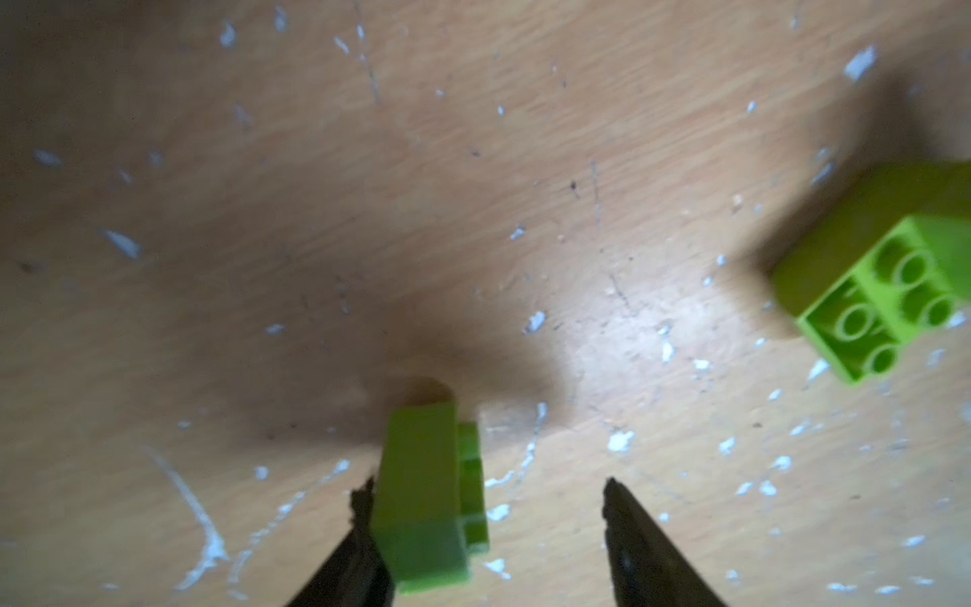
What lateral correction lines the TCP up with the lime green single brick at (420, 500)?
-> Left: 0.017 m
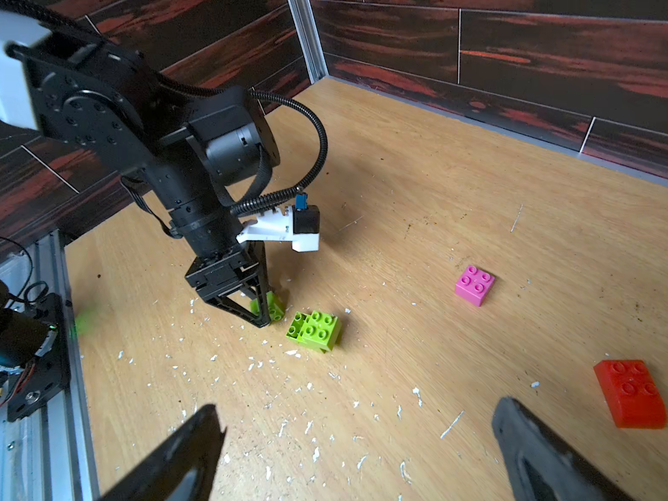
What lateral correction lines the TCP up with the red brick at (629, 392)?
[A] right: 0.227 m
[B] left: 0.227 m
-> [A]
